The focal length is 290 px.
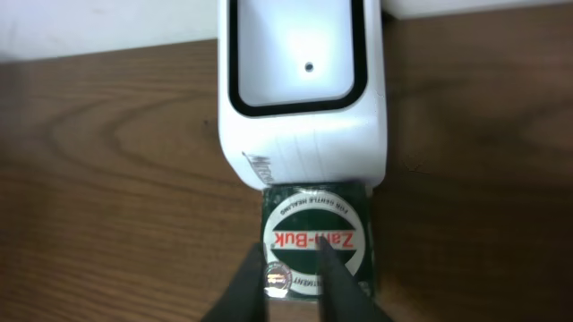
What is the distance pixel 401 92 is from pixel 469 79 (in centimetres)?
4.5

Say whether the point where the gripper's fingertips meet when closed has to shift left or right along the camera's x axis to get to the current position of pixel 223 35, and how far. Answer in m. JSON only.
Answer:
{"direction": "left", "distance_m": 0.033}

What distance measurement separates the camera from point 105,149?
0.867ft

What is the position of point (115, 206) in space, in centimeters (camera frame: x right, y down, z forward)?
(-13.7, 3.8, 23.6)

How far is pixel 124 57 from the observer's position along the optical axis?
312 mm

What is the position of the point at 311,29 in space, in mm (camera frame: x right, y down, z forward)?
(14, -67, 148)

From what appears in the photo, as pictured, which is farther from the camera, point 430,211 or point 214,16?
point 214,16

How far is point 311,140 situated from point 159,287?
0.149 metres

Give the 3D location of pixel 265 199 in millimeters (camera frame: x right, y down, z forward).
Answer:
(-11, 24, 171)

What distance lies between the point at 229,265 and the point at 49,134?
0.246 m

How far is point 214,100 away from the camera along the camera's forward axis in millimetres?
253

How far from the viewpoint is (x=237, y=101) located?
6.12 inches

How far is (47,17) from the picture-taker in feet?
0.939

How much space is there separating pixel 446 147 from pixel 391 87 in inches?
2.31

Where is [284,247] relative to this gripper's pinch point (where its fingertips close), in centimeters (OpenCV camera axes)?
(0.0, 1.0, 5.6)

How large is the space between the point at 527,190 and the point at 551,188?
1.2 centimetres

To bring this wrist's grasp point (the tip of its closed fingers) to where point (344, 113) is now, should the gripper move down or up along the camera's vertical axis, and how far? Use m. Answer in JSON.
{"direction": "up", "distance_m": 0.057}

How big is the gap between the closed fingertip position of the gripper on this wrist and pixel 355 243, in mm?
64

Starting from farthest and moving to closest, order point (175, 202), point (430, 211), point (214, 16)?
1. point (214, 16)
2. point (175, 202)
3. point (430, 211)

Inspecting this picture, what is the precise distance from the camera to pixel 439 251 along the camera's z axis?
16.3 cm

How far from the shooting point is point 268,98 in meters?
0.150

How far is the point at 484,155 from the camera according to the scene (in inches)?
6.99

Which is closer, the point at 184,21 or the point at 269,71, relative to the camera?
the point at 269,71

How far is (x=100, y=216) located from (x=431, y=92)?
272mm

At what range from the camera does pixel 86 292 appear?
21.1 cm

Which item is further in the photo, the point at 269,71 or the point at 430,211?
the point at 430,211

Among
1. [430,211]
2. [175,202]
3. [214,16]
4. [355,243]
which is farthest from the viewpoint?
[214,16]
